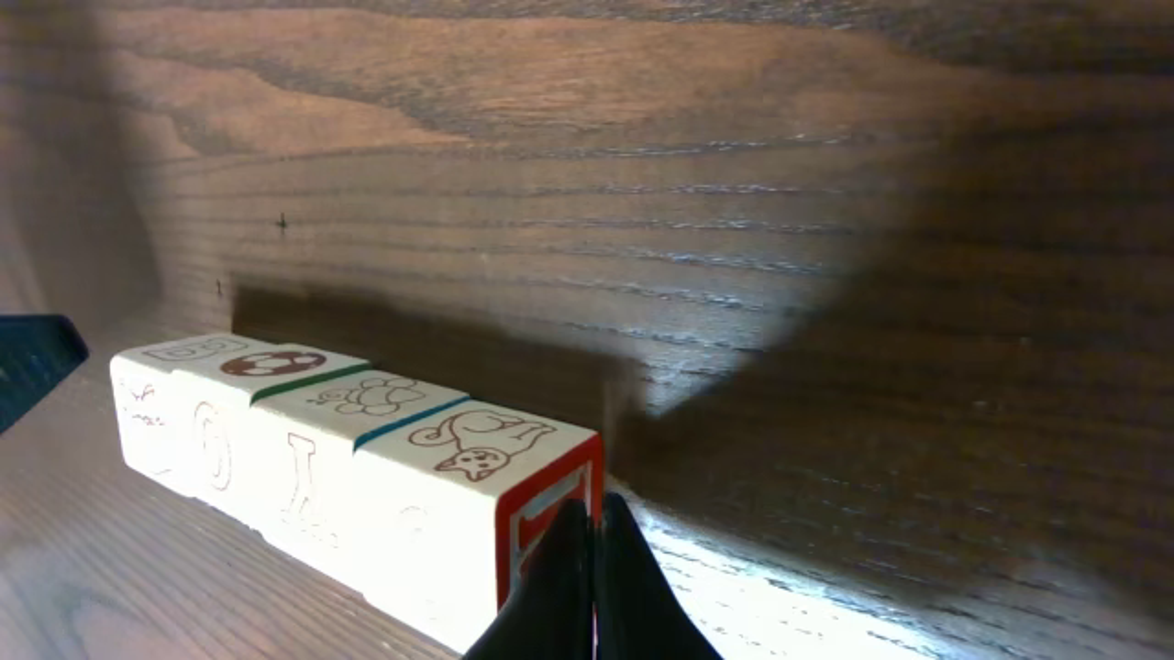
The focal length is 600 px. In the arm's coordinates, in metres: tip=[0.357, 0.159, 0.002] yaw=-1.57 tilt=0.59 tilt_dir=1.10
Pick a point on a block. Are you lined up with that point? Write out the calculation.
Block: pixel (466, 477)
Spot straight below the gripper: (618, 512)
Gap right in the picture ≈ -0.012 m
Gap up in the picture ≈ 0.013 m
Picture right, in the arm's axes = (cos(yaw), sin(yaw)) = (cos(-1.57), sin(-1.57)) = (0.001, -1.000)
Picture up, in the arm's axes = (-sin(yaw), cos(yaw)) = (1.000, 0.001)
Move = gap right · picture right + gap up · picture up = -0.012 · (0.001, -1.000) + 0.013 · (1.000, 0.001) = (0.013, 0.012) m
New position = tip + move = (0.357, 0.159) + (0.013, 0.012) = (0.370, 0.171) m
Distance to move = √(0.013² + 0.012²) = 0.018 m
Lined up (within 0.02 m)? 0.018 < 0.02, so yes
